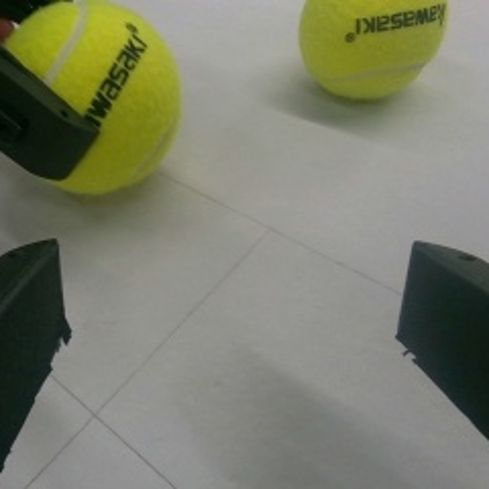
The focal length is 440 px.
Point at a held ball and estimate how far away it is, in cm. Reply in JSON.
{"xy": [111, 92], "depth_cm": 14.2}
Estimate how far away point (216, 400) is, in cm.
12.9
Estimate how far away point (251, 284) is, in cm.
15.6
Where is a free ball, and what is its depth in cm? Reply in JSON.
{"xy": [371, 39], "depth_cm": 19.0}
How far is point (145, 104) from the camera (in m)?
0.147
